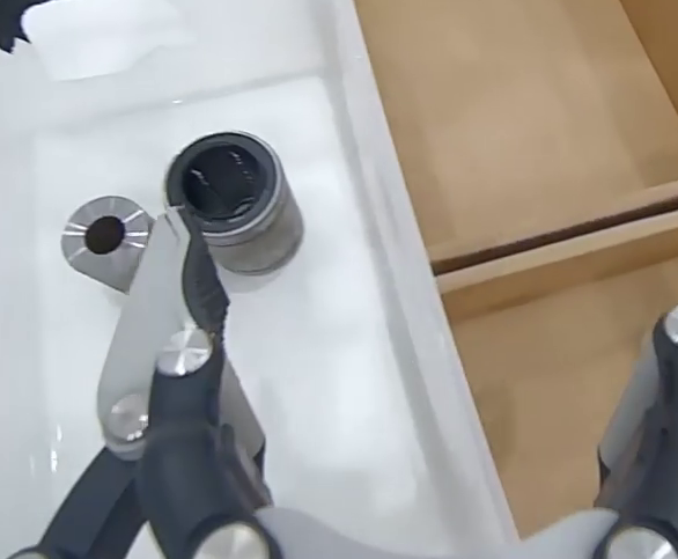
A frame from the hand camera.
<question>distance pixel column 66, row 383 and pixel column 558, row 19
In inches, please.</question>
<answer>14.1 in</answer>
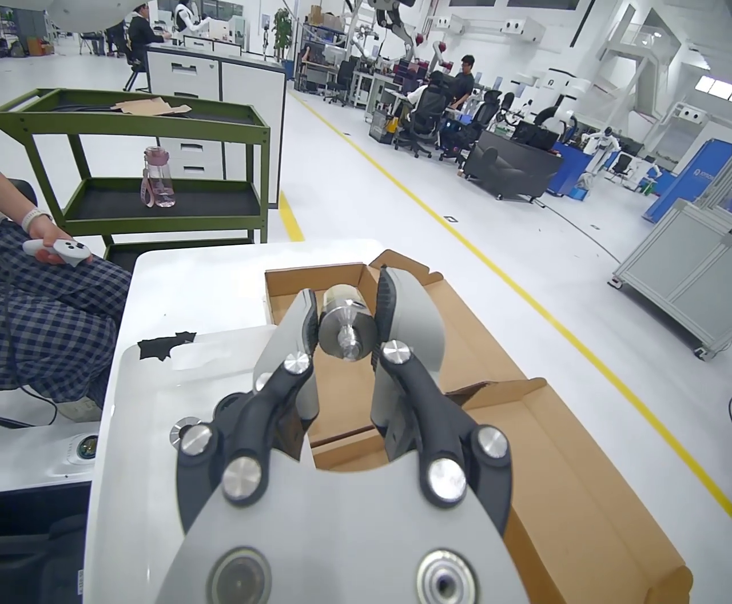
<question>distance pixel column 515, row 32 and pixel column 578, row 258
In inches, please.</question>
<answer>192.5 in</answer>
